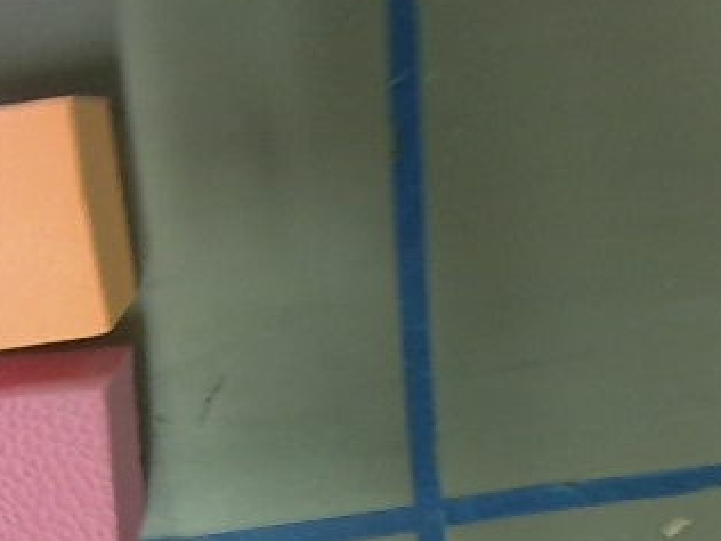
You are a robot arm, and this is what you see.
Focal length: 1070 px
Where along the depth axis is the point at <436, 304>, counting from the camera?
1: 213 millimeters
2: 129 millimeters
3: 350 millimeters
3: 350 millimeters
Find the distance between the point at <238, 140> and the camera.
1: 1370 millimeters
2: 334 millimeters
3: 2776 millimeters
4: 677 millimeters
2: 334 millimeters
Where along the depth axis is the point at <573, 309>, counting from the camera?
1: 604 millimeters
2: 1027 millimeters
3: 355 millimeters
3: 355 millimeters
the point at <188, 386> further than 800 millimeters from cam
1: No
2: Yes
1: No
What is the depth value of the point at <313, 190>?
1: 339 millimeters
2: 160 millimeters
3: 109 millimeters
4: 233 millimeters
1: 339 millimeters
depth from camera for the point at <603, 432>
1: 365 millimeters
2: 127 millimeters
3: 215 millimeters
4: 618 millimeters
1: 365 millimeters
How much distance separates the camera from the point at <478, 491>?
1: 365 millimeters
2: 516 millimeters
1: 365 millimeters
